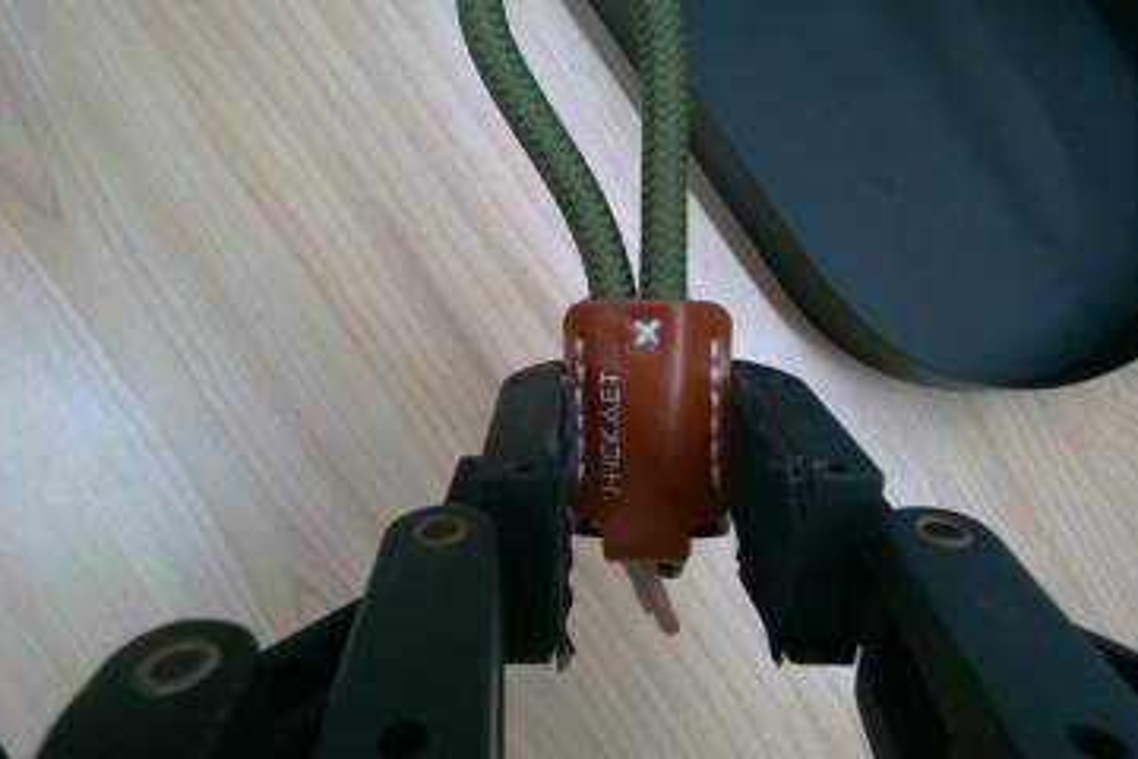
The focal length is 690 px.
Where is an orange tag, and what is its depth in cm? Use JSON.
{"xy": [643, 346], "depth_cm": 9.4}
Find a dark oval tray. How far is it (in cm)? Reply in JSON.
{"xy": [978, 159], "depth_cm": 23.2}
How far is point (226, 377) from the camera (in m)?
0.219
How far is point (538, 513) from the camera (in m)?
0.076
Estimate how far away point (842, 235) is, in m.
0.229
